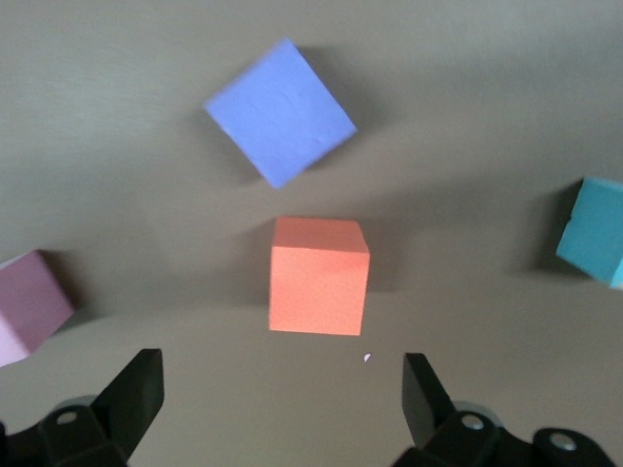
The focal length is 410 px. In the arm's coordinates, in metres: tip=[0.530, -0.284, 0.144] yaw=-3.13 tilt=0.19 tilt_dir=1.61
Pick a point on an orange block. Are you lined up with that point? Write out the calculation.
Orange block: pixel (318, 275)
Going straight down, the gripper lands at: (290, 278)
Offset right in the image ≈ 0.017 m
Offset up in the image ≈ 0.002 m
Image right, in the arm's axes = (cos(yaw), sin(yaw)) = (cos(-3.13), sin(-3.13)) = (-1.000, -0.012)
Image up, in the arm's axes = (-sin(yaw), cos(yaw)) = (0.012, -1.000)
Move = offset right * image right + offset up * image up = 0.017 * (-1.000, -0.012) + 0.002 * (0.012, -1.000) = (-0.017, -0.002) m
Target = tip + move = (0.530, -0.284) + (-0.017, -0.002) = (0.513, -0.286) m
Length of the move = sqrt((-0.017)^2 + (-0.002)^2) = 0.017 m
Lined up (within 0.02 m)? 0.017 < 0.02, so yes
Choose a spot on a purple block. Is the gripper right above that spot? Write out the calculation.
Purple block: pixel (281, 112)
Going straight down, the gripper lands at: (290, 278)
Offset right in the image ≈ -0.002 m
Offset up in the image ≈ 0.099 m
Image right, in the arm's axes = (cos(yaw), sin(yaw)) = (cos(-3.13), sin(-3.13)) = (-1.000, -0.012)
Image up, in the arm's axes = (-sin(yaw), cos(yaw)) = (0.012, -1.000)
Move = offset right * image right + offset up * image up = -0.002 * (-1.000, -0.012) + 0.099 * (0.012, -1.000) = (0.003, -0.099) m
Target = tip + move = (0.530, -0.284) + (0.003, -0.099) = (0.533, -0.383) m
Length of the move = sqrt(0.003^2 + (-0.099)^2) = 0.099 m
Lined up (within 0.02 m)? 0.099 >= 0.02, so no
